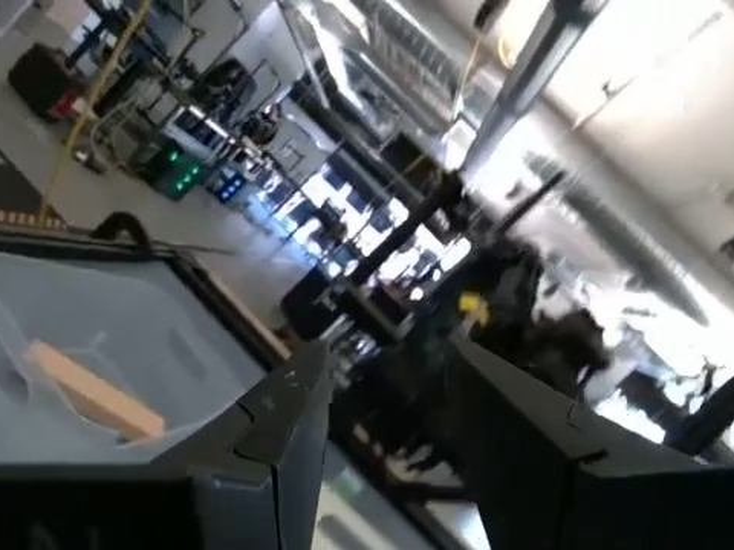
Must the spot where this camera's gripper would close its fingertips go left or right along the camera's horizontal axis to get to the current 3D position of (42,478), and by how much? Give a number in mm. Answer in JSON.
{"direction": "left", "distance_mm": 27}

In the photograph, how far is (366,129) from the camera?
4941mm

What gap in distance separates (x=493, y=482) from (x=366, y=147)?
5.025 metres

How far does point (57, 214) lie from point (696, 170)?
12.814 feet

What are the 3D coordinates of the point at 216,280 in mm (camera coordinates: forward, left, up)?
(842, 261, -9)

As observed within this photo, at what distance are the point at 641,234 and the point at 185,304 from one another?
154.87 inches

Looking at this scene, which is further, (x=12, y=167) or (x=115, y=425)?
(x=12, y=167)

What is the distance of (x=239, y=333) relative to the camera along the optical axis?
0.749 meters

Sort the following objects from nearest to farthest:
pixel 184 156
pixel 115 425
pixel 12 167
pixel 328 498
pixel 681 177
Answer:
pixel 115 425, pixel 328 498, pixel 12 167, pixel 681 177, pixel 184 156

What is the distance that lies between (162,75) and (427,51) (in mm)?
2317

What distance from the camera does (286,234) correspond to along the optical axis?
4.966m

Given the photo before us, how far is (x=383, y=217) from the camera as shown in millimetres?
4879

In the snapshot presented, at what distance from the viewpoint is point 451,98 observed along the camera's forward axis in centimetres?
461.6

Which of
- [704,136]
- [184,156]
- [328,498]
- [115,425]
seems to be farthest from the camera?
[184,156]

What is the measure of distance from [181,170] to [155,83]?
31.35 inches

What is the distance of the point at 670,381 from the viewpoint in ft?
13.680

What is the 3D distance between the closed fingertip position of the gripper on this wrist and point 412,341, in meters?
0.635

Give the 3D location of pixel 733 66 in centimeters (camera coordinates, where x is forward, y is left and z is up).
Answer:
(259.4, -183.8, 105.0)

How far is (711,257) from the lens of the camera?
3.774m

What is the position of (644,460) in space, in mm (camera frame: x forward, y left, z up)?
(58, -32, -21)

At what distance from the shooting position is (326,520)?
53.9 centimetres

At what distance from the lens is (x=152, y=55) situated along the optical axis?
4.120m

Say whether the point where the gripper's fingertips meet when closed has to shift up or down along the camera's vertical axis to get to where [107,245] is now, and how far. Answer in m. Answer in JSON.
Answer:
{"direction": "up", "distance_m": 0.058}

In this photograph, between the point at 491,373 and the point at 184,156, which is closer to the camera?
the point at 491,373

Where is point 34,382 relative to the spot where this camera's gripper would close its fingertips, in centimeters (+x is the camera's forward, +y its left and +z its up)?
(14.2, 18.1, -3.7)

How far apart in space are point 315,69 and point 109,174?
2262 millimetres

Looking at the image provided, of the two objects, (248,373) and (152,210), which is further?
(152,210)
